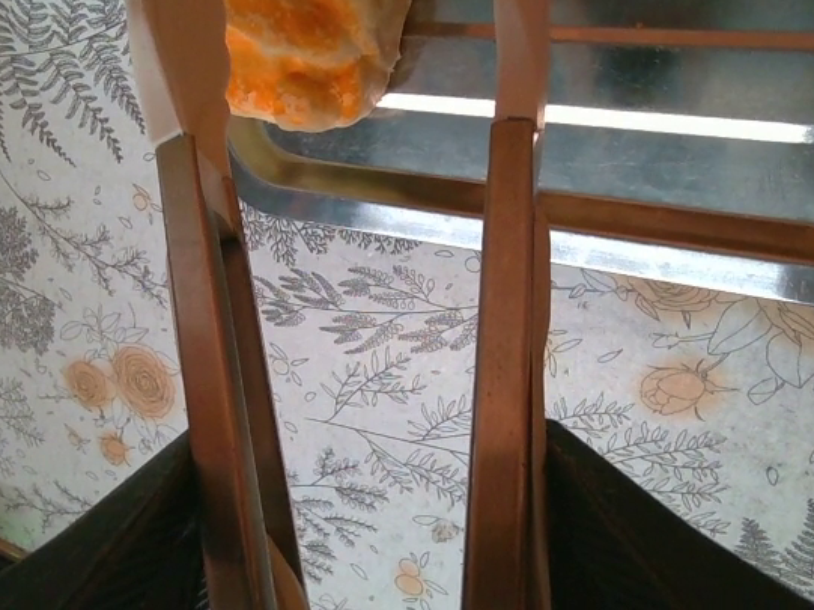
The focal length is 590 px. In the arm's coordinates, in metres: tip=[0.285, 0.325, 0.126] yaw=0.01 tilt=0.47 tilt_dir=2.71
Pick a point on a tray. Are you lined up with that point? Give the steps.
Tray: pixel (691, 160)
Spot straight below the gripper: (372, 451)
Error right in the image ~ 0.049 m
Error up in the image ~ 0.037 m
Image right, in the arm's axes = (cos(yaw), sin(yaw)) = (cos(0.01), sin(0.01)) = (1.000, 0.010)
Image up, in the arm's axes = (-sin(yaw), cos(yaw)) = (-0.010, 1.000)
Move = error right * image right + error up * image up = 0.049 * (1.000, 0.010) + 0.037 * (-0.010, 1.000) = (0.049, 0.037) m
Target = tip + move = (0.285, 0.325) + (0.049, 0.037) = (0.334, 0.362) m
Distance to move = sqrt(0.049**2 + 0.037**2) = 0.061 m
Lined up (within 0.02 m)? 0.061 >= 0.02, so no
